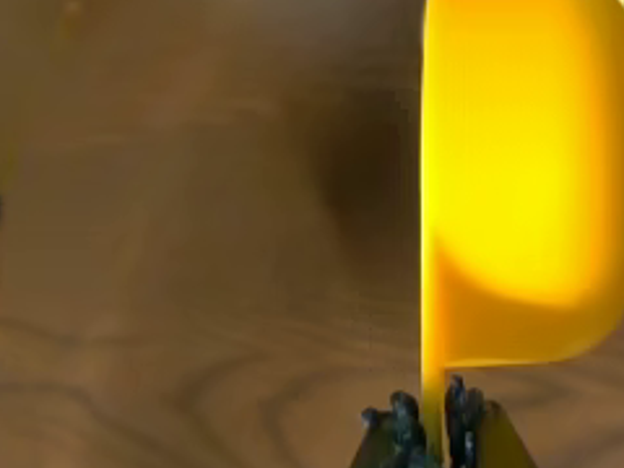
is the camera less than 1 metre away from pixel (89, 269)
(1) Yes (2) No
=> (1)
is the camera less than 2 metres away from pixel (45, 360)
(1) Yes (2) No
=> (1)
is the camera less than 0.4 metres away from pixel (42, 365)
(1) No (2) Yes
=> (1)
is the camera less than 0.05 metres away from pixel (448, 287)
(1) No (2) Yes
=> (1)
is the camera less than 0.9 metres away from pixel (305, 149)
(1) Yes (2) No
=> (1)
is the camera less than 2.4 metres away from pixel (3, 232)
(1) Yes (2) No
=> (1)
